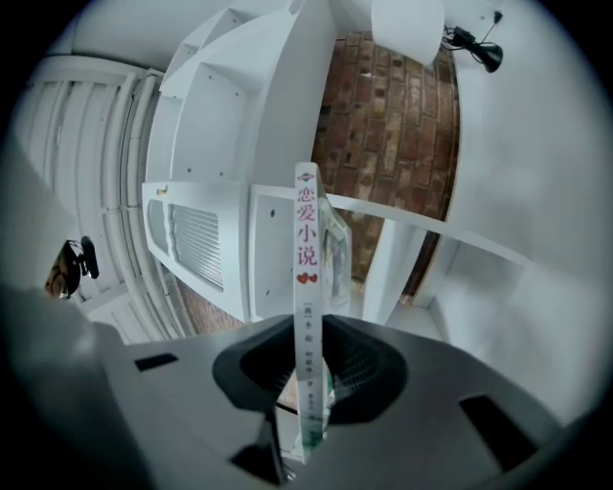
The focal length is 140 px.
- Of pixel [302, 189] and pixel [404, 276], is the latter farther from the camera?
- Yes.
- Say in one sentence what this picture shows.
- A gripper holds a white book with pink Chinese characters on its spine, in a room with white shelving and a patch of brick wall.
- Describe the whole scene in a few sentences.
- A wide, fisheye view shows a gripper at the bottom holding a thin book upright, its white spine printed with Chinese characters and red hearts. Behind it are white shelves and a white cabinet door with a ribbed panel, next to an area of reddish-brown brick. White pipes run along the left side, and a black fixture is attached to the pale surface at the upper right.
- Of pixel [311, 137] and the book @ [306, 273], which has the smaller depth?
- The book @ [306, 273].
